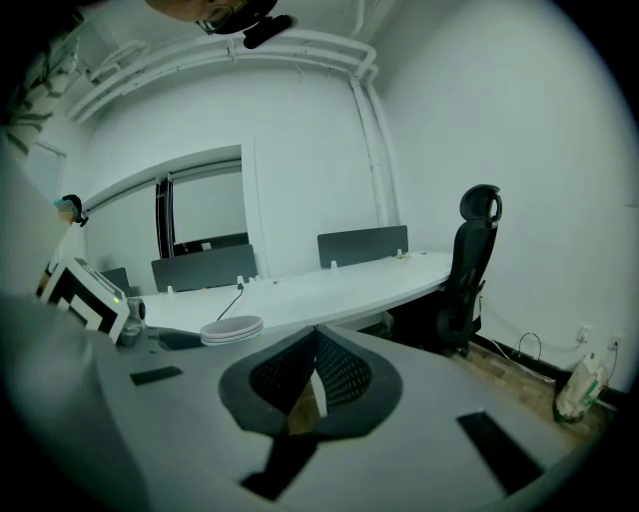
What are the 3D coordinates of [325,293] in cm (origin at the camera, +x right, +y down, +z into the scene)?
(3.5, 17.0, 63.2)

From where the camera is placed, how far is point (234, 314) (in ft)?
1.665

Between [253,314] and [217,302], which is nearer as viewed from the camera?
[253,314]

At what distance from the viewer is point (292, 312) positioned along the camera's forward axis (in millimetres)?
498

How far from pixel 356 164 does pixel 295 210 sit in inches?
27.19

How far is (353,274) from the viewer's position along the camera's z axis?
0.852 meters

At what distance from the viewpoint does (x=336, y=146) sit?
112.5cm

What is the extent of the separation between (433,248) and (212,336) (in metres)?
1.477

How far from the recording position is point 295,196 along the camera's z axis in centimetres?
106.8

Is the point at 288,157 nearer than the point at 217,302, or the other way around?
the point at 217,302

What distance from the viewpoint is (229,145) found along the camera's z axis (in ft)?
2.952

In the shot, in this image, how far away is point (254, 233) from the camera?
100.4cm

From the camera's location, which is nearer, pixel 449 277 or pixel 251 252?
pixel 449 277

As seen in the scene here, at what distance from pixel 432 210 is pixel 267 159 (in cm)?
137.7

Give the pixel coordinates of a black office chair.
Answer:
[469,265]

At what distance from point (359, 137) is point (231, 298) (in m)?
1.617

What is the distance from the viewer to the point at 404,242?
1.194 m

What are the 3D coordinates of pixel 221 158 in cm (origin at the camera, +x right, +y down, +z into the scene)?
(-79.6, -78.5, 100.2)
